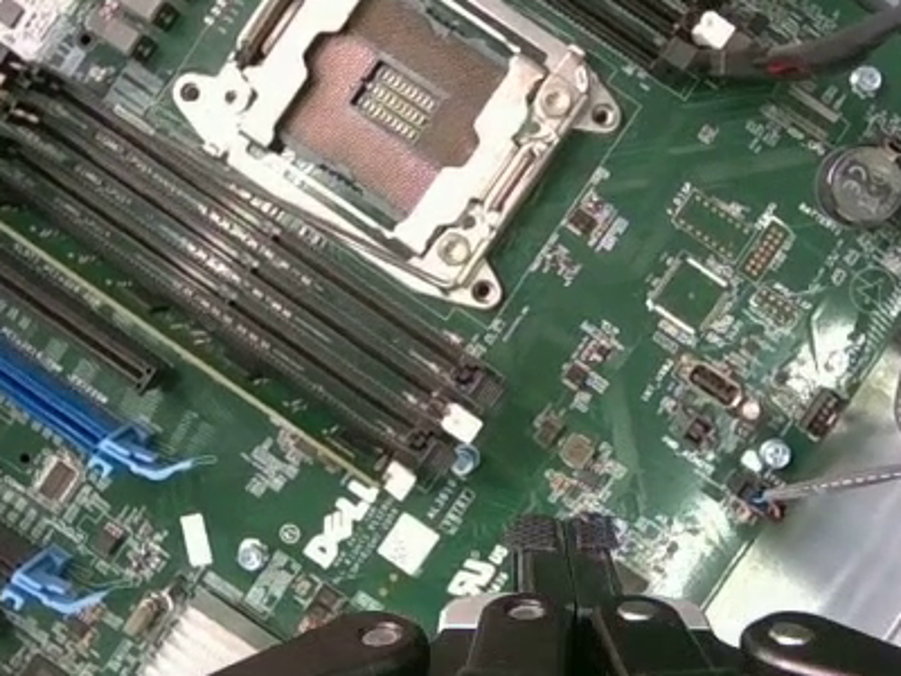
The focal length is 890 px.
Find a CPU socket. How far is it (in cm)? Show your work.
Location: (388, 98)
Edges: (259, 11), (526, 192)
Size in pixels = sqrt((526 - 259)^2 + (192 - 11)^2) = 323 px
True size ≈ 8.4 cm
Depth = focal length * true size / size in pixels = 890 * 8.4 / 323 = 23.1 cm
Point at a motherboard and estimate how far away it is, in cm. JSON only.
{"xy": [298, 217], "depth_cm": 22.7}
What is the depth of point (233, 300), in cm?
23.2
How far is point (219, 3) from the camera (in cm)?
23.5
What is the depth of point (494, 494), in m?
0.236
